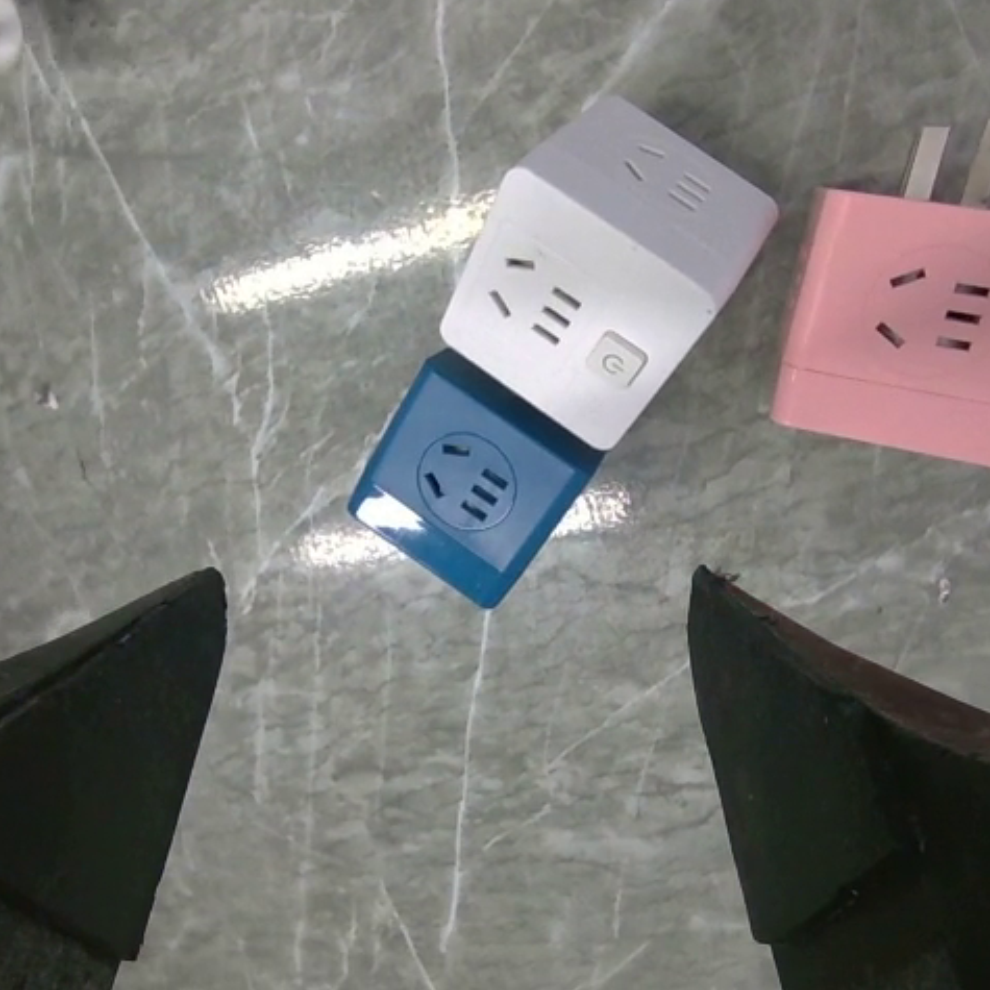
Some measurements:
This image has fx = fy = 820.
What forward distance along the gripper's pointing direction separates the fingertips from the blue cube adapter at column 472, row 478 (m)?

Approx. 0.078 m

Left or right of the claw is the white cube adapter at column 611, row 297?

Right

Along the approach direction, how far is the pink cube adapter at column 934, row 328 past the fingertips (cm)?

Approx. 7.2 cm

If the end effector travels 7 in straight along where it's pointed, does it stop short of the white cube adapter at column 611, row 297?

No

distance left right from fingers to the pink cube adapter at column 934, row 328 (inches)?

Right by 4.4 in

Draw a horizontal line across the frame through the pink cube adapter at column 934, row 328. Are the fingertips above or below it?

Below

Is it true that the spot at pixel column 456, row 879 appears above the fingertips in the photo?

No

